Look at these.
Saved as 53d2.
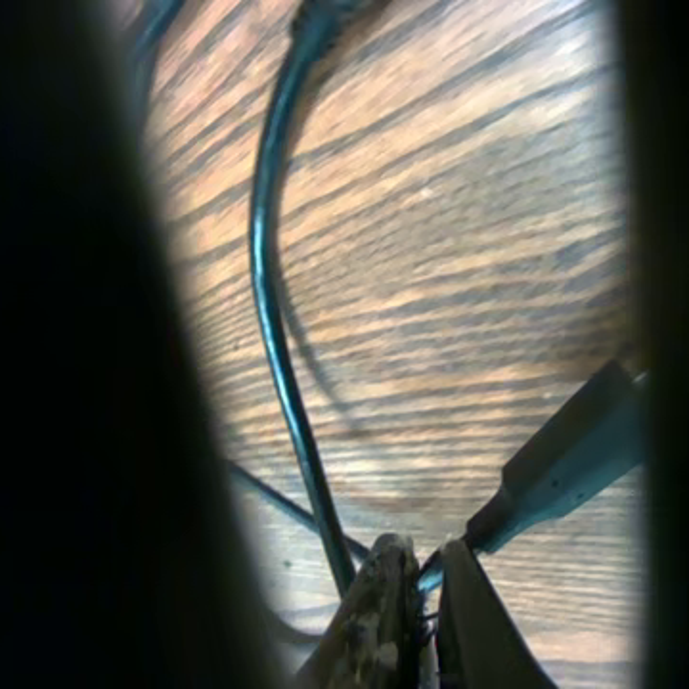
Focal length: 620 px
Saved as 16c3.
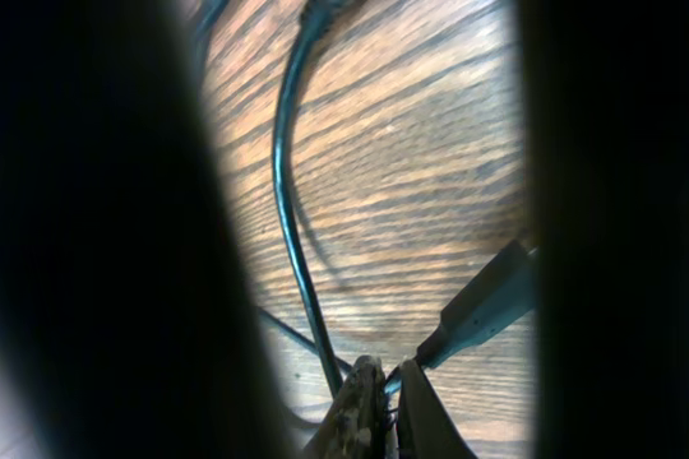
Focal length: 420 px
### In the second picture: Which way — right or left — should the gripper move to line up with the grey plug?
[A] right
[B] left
A

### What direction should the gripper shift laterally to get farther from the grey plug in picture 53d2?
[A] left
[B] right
A

